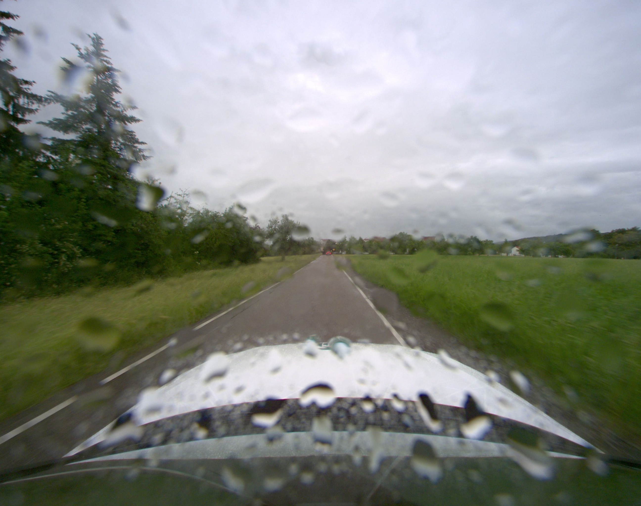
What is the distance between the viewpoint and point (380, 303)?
25.2 feet

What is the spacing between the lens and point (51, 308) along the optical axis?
7131 mm

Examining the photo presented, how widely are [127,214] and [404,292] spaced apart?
15.8 metres

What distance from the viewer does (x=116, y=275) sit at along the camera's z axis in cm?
1368

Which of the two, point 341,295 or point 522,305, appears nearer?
point 522,305

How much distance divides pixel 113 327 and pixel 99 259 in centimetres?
1285

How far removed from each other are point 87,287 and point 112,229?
3.24 meters

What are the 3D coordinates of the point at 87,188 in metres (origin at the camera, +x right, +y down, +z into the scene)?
(-11.82, -3.10, 11.94)

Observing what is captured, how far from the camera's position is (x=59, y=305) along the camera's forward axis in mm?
7384

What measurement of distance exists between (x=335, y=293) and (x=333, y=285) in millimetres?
2278

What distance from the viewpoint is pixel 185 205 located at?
84.5 ft

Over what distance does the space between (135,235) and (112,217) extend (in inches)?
75.9

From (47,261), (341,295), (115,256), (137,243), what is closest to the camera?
(341,295)

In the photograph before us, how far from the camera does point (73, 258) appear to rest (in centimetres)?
1120

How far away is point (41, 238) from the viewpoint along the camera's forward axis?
10532 mm

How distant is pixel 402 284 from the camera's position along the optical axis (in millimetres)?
8801

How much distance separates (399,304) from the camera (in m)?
7.39

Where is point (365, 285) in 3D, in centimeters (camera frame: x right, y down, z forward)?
(194, 164, 1160)

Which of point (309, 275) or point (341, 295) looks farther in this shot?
point (309, 275)

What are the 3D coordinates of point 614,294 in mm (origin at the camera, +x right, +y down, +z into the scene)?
(6606, 970, 5463)

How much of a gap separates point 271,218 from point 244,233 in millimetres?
14942

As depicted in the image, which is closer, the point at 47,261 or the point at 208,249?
the point at 47,261

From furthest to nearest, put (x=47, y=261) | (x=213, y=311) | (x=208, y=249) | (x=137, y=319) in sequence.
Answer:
(x=208, y=249) > (x=47, y=261) > (x=213, y=311) > (x=137, y=319)
